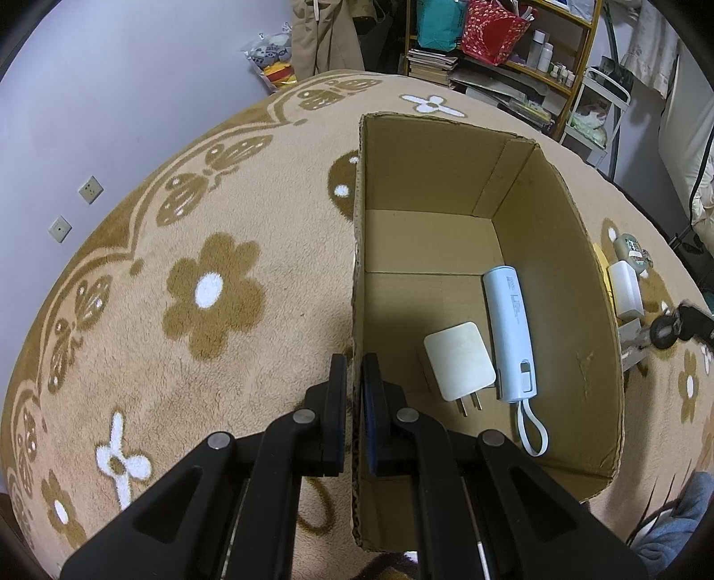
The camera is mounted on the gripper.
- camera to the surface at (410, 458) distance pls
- 6.5cm
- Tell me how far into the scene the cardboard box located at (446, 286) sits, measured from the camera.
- 22.6cm
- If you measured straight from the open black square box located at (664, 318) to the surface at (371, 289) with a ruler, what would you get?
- Not in frame
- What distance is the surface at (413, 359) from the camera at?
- 20.1cm
